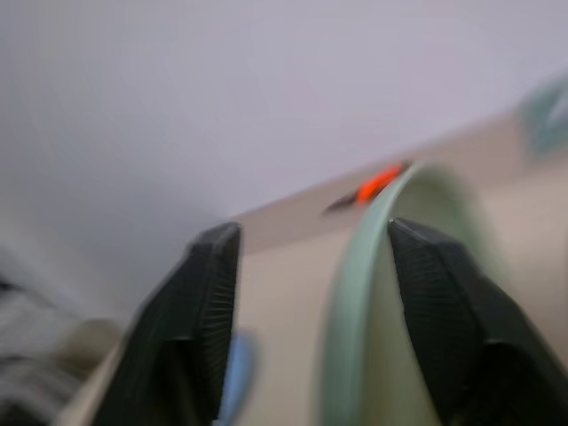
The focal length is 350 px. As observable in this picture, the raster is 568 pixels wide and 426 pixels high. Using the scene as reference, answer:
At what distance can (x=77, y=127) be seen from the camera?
0.86 m

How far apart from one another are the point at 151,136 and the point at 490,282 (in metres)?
0.86

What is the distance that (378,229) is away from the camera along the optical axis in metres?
0.10

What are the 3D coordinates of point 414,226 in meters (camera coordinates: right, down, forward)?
(0.035, 0.004, 0.090)

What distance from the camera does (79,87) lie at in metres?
0.81

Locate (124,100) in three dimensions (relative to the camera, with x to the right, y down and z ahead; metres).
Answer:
(-0.352, -0.255, 0.798)

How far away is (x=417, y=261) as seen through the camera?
82mm

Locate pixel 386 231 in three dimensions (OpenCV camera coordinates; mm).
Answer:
(35, 6, 112)

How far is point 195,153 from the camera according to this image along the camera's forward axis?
2.733 ft

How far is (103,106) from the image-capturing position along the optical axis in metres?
0.82

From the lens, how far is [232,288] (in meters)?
0.08

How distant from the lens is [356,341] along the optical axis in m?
0.09

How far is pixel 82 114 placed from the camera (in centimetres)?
83.7
